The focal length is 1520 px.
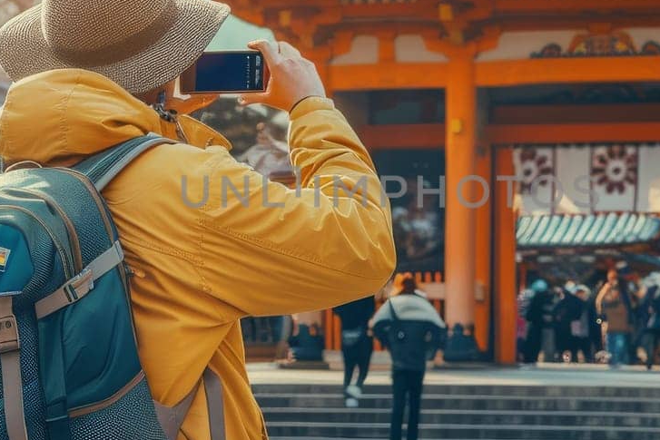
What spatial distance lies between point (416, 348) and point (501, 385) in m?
2.90

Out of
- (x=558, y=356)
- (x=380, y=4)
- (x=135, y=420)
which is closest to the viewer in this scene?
(x=135, y=420)

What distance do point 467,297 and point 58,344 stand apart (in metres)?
15.8

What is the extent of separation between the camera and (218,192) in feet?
6.60

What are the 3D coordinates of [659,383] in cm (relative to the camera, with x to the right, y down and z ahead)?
(337, 167, 1547)

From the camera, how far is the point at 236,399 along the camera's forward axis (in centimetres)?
210

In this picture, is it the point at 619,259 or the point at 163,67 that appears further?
the point at 619,259

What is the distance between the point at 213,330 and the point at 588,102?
17.4 metres

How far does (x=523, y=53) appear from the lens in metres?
17.7

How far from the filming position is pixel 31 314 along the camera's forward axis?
6.24ft

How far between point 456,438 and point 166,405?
1230 centimetres

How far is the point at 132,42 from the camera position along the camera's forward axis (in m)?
2.19

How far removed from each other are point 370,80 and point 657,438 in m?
6.11

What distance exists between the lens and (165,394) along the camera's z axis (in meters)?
1.99

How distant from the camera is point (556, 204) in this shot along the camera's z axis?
18.5 meters

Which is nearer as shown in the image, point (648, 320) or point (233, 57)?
point (233, 57)

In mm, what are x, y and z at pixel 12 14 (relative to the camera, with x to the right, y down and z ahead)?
(-7138, -4637, 34387)

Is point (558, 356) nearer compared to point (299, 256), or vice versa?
point (299, 256)

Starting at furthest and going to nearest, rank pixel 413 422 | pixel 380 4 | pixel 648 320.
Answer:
1. pixel 648 320
2. pixel 380 4
3. pixel 413 422

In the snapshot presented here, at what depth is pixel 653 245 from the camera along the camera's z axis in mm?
34643

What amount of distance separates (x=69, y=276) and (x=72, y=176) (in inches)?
6.2

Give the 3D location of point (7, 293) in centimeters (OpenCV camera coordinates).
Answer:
(-39, 9, 188)

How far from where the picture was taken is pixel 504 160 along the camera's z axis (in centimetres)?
1903
